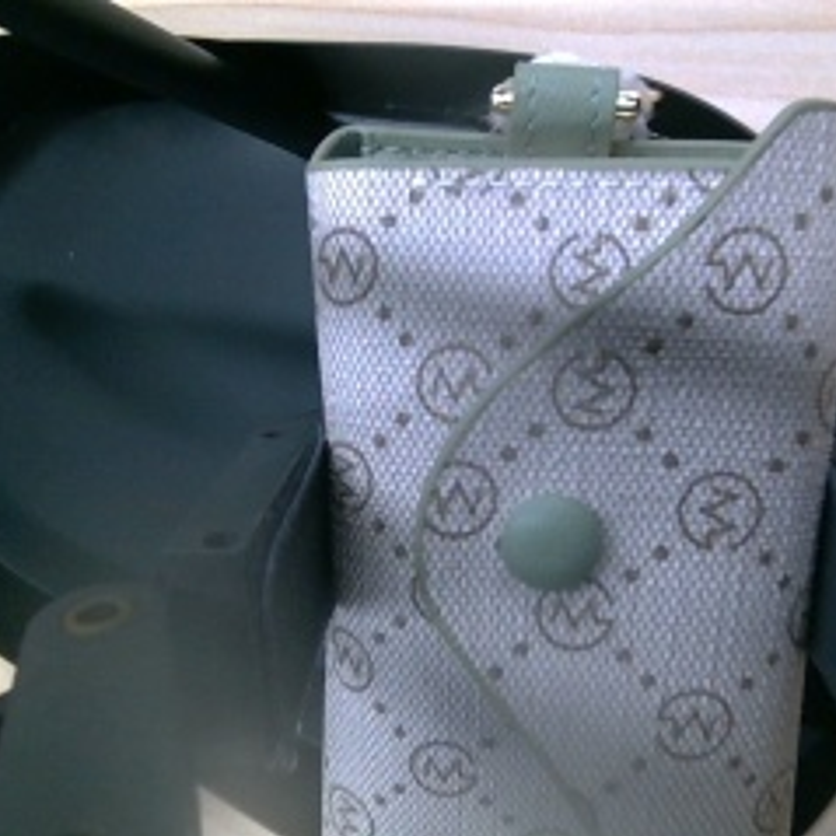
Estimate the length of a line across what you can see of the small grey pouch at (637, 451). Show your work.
Real size ≈ 4.9 cm
Edges: (334, 451), (827, 451)
Size in pixels = 827 - 334 = 493 px
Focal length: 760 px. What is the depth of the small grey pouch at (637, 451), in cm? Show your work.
Depth = focal length · real size / size in pixels = 760 · 4.9 / 493 = 7.6 cm
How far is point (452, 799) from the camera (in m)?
0.08
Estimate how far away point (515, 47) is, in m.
0.16
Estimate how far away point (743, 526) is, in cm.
7.4
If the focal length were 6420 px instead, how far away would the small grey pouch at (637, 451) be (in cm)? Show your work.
Depth = focal length · real size / size in pixels = 6420 · 4.9 / 493 = 63.8 cm
